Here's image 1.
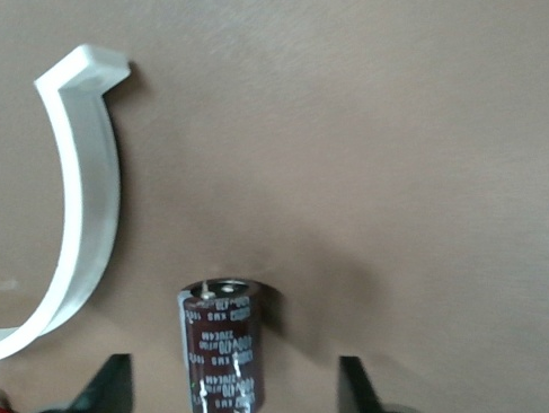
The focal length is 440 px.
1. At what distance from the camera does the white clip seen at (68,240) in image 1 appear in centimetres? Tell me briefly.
About 16.1 cm from the camera.
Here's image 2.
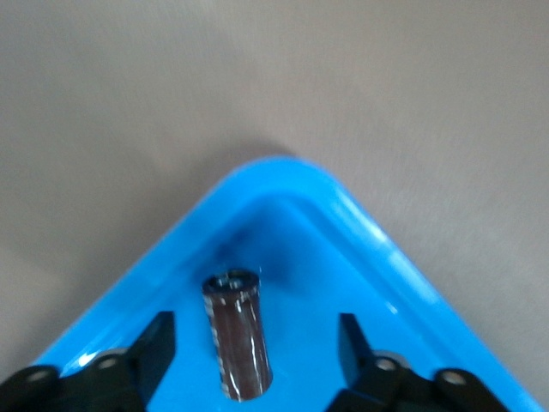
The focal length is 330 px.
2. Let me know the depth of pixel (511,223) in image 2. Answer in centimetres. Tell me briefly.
Its depth is about 18.0 cm.
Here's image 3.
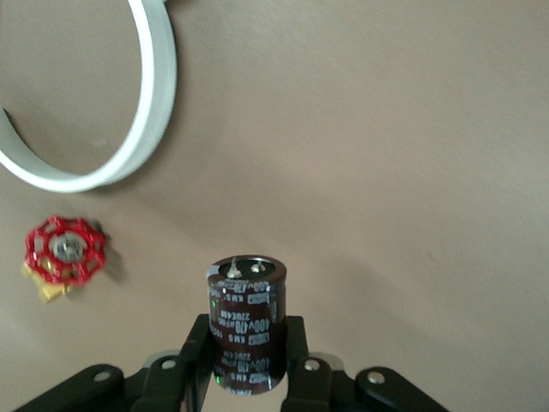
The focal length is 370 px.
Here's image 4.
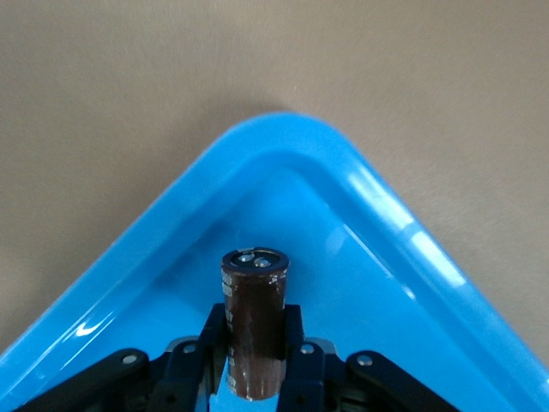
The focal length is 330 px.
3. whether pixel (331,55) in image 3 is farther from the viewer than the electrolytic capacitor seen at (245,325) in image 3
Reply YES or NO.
YES
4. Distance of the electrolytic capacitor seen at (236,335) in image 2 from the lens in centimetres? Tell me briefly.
I'd estimate 16.0 cm.
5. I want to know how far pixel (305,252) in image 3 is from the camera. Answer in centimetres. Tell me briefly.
23.3 cm.
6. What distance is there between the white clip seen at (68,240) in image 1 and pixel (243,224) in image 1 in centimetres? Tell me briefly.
Approximately 6.6 cm.
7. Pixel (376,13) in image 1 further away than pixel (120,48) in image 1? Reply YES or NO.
NO
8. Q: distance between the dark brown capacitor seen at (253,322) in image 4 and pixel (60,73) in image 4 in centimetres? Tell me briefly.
About 13.8 cm.
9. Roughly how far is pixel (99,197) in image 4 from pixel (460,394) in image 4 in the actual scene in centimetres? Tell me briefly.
Around 22.0 cm, point to point.
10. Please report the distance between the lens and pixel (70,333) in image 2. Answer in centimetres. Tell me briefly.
It's 15.6 cm away.
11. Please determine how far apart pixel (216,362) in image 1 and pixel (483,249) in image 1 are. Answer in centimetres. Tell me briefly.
That's roughly 9.8 cm.
